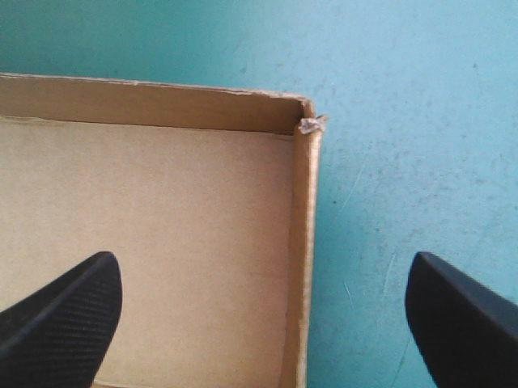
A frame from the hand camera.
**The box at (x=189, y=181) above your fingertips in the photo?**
yes

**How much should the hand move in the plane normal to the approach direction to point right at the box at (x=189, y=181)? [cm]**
left: 4.8 centimeters / down: 2.5 centimeters

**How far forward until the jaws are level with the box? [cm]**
~14.6 centimeters

